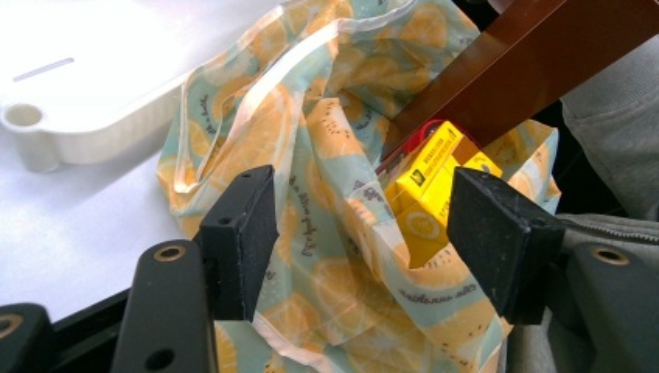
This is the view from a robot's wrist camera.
Prompt: At what distance from the camera does the brown carton at column 530, row 70 appear? Use mm.
Response: It's 200 mm away.

Prompt: depth of the yellow box at column 426, row 187
Use mm.
Response: That's 141 mm.

Prompt: For this image, determine the depth of the surface at column 569, row 168. Use mm.
Response: It's roughly 483 mm from the lens.

Prompt: What distance is the surface at column 592, row 177 from the camera at? Use mm.
Response: 467 mm or so.

Prompt: Which lies at a shorter distance from the camera: the surface at column 572, row 195 or the surface at column 324, row 53?
Response: I'd say the surface at column 324, row 53.

Prompt: From the camera's point of view, is the surface at column 226, row 126 more than 300 mm away? (yes/no)
Response: No.

Prompt: What is the distance between the camera and the surface at column 188, row 243? Use mm.
Response: Looks like 72 mm.

Prompt: Work out how far the surface at column 516, row 145 is from the camera's viewpoint. Use mm.
Response: Maybe 253 mm.

